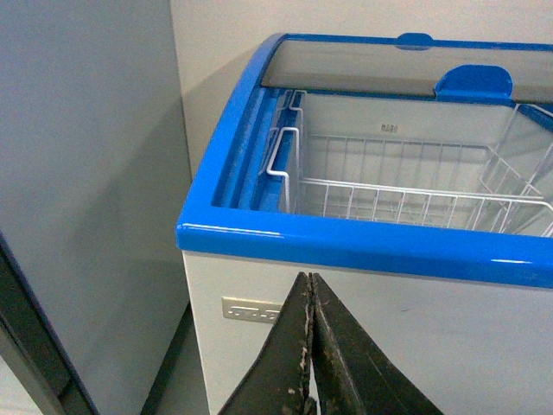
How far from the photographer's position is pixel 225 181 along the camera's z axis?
10.91 inches

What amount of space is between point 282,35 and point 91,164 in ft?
1.30

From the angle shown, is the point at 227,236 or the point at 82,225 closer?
the point at 227,236

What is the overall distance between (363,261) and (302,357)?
0.16 m

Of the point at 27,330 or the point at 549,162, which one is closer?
the point at 27,330

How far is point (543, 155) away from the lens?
0.55 metres

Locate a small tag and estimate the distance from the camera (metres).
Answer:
(389, 129), 0.707 metres

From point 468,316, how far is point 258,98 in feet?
0.96

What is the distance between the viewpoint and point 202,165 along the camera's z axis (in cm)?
27.9

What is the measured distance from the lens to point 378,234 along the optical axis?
222 mm

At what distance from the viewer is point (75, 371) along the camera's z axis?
503 mm

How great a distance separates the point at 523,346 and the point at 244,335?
8.32 inches

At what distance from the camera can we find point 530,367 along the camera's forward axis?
265mm

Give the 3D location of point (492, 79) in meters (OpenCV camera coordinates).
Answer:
(0.231, -0.142, 0.365)

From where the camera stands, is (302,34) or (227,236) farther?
(302,34)

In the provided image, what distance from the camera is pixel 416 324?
25.2 centimetres

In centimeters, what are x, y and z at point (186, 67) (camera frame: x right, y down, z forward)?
(-19.7, -31.9, 75.3)

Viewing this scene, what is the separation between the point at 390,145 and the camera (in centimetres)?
72.6
